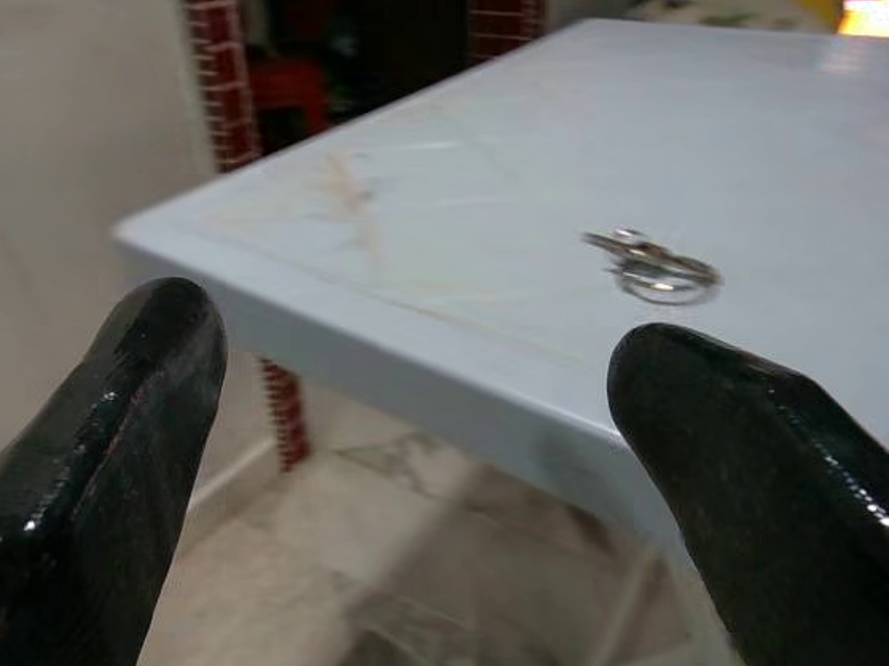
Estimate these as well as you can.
Operator: How long is the keys in actual size?
Robot: 0.071 m
